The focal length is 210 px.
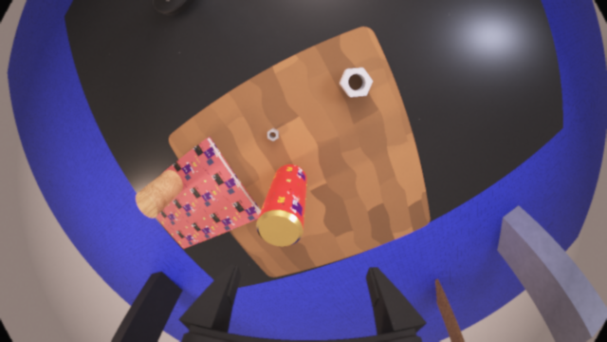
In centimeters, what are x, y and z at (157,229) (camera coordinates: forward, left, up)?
(138.6, 119.3, -47.8)

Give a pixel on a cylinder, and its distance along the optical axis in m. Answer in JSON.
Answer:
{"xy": [158, 193], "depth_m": 0.281}

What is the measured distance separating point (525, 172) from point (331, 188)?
188.6 centimetres

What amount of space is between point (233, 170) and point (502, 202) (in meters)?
1.909

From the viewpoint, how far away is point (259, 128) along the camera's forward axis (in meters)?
0.313

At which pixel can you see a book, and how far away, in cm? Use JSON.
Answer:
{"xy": [206, 198], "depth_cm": 35.8}

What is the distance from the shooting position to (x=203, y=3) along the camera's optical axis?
230 mm

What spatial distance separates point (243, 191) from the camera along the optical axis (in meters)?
0.352

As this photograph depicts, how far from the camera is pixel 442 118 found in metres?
0.289

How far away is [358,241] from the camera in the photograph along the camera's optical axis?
1.300ft

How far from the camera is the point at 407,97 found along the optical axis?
0.923ft

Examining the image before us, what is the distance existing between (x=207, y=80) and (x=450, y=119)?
40.3cm

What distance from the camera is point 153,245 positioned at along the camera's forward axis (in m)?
1.485

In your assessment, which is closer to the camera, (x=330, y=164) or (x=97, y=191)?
(x=330, y=164)

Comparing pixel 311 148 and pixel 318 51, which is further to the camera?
pixel 311 148

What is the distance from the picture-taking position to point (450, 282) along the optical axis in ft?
5.012

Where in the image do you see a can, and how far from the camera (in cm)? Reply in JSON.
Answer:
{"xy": [284, 207], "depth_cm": 22.2}

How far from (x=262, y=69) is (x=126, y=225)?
2074mm

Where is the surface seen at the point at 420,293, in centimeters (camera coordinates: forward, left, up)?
(157.7, -113.9, -118.5)

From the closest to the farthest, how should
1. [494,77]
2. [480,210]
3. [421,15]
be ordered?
[421,15] → [494,77] → [480,210]

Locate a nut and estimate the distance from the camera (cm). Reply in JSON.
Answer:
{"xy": [270, 137], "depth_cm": 31.1}
